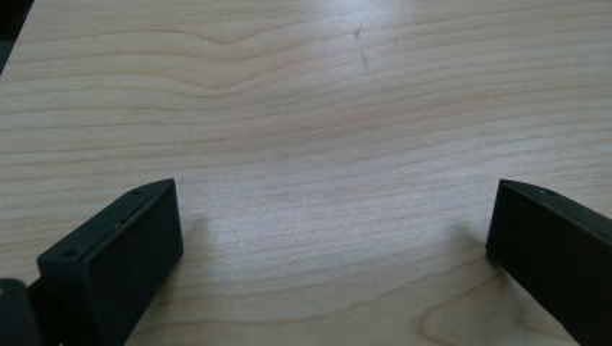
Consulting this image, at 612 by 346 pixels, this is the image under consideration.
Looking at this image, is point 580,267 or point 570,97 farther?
point 570,97

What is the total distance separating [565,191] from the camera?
10.4 cm

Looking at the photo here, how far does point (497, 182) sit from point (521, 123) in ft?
0.094

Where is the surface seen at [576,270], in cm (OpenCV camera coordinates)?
(5.3, 1.9, 6.1)

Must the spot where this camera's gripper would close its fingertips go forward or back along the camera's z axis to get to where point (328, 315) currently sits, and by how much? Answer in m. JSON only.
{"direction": "back", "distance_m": 0.025}

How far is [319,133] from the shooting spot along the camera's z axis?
0.115 m

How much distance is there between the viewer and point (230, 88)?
124 mm

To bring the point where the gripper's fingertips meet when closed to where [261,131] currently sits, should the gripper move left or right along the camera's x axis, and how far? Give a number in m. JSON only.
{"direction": "left", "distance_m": 0.026}

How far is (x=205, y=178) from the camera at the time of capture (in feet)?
0.351

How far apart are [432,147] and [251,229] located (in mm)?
69

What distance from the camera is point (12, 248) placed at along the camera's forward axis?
9.7 cm

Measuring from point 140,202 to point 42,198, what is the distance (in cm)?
6.1

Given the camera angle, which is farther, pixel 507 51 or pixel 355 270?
pixel 507 51

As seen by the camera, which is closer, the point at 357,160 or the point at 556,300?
the point at 556,300

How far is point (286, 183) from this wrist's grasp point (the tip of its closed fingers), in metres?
0.018

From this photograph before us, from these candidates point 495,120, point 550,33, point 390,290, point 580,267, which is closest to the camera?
point 580,267

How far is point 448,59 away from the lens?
5.14 inches

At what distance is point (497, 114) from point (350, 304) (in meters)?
0.089

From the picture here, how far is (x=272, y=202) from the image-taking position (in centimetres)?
10.3

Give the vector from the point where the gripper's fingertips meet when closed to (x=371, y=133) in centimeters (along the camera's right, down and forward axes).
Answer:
(1.4, -2.2, 0.1)

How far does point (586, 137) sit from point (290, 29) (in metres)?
0.123

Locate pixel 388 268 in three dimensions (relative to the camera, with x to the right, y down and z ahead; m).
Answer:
(0.025, 0.029, 0.094)

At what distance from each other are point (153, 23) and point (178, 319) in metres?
0.126

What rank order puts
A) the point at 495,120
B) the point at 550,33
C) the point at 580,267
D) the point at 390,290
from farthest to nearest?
1. the point at 550,33
2. the point at 495,120
3. the point at 390,290
4. the point at 580,267

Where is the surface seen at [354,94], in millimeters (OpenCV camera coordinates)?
(19, -31, 122)

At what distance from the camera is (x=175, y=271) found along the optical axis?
0.093 m

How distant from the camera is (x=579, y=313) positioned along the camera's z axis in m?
0.062
